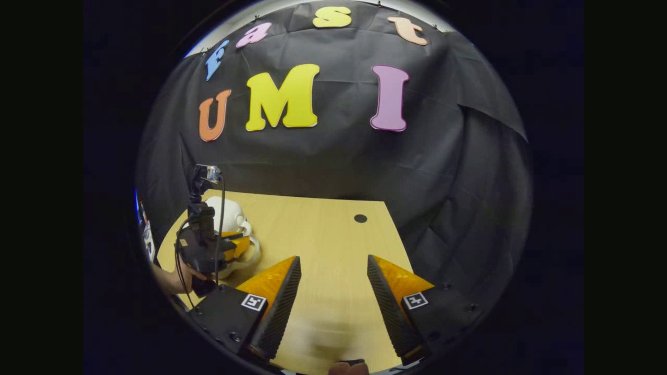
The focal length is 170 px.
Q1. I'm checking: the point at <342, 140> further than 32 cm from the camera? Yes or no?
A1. yes

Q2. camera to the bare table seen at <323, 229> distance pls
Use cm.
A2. 62.7 cm

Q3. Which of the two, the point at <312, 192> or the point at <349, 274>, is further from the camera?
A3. the point at <312, 192>

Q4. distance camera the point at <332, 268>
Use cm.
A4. 47.4 cm

